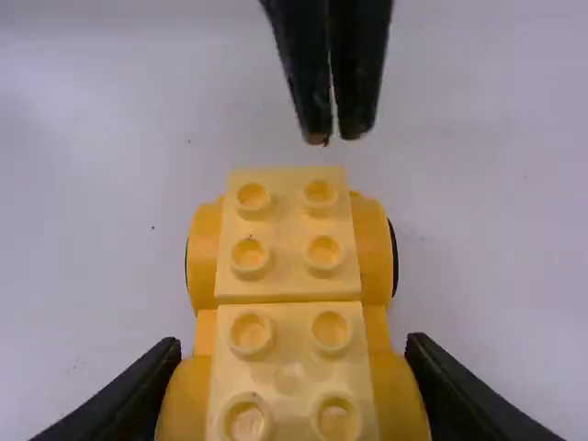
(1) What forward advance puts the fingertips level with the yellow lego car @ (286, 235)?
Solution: 0.3 in or so.
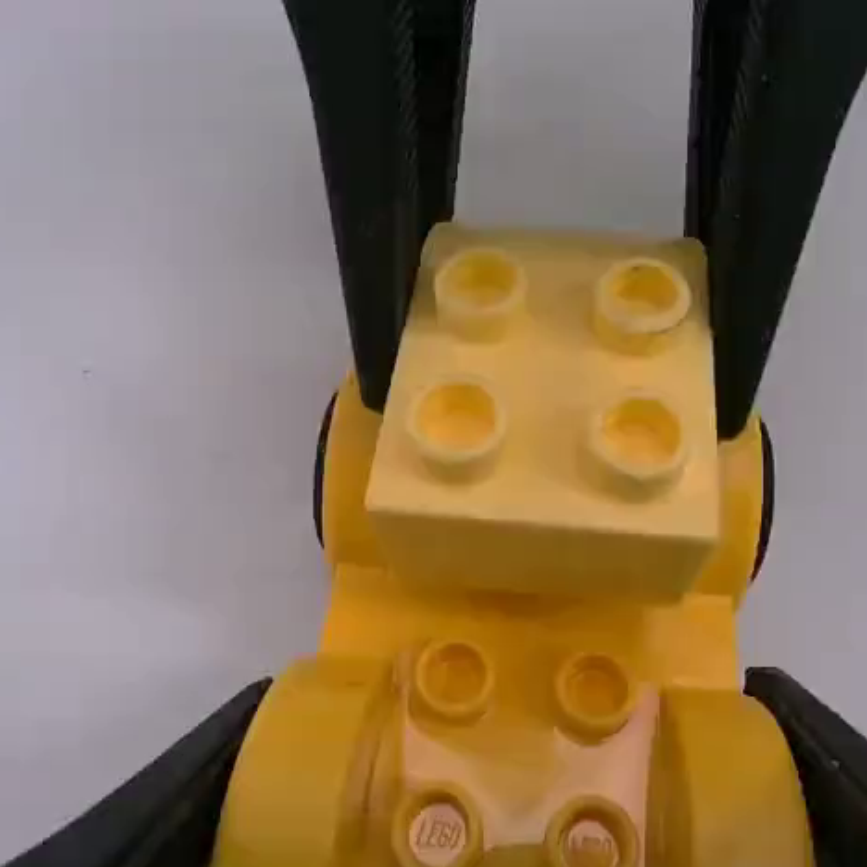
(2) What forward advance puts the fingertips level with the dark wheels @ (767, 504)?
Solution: 0.7 in or so.
